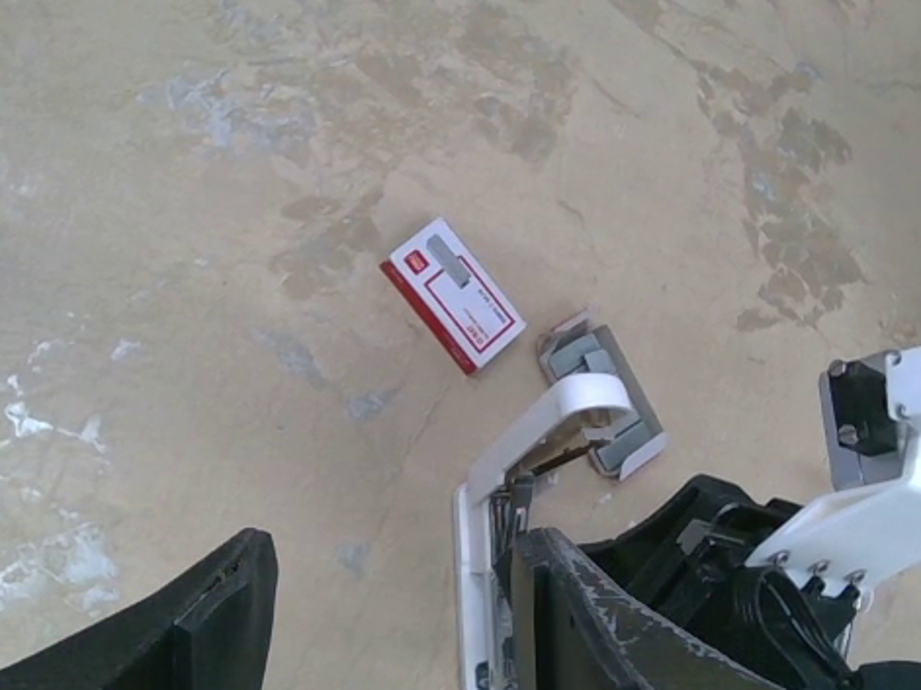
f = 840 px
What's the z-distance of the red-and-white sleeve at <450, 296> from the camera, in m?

0.400

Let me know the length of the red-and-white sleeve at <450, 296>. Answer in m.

0.069

